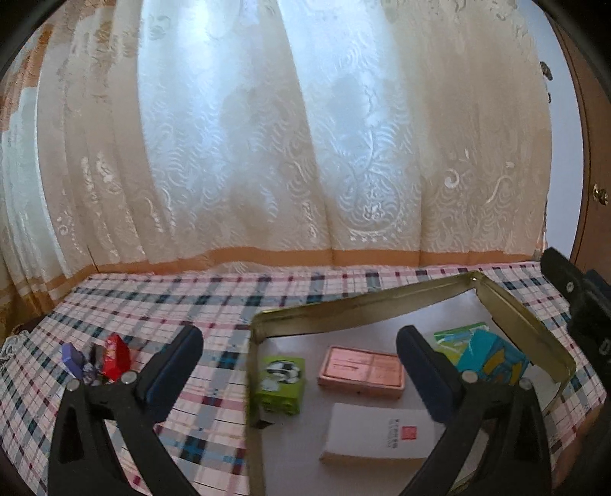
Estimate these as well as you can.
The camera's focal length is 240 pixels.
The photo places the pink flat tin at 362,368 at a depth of 18.0 cm.
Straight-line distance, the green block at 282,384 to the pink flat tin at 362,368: 7.0 cm.
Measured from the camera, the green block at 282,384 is 15.9 cm away.
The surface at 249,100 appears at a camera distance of 26.2 cm.
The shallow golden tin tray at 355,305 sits 23.5 cm from the camera.
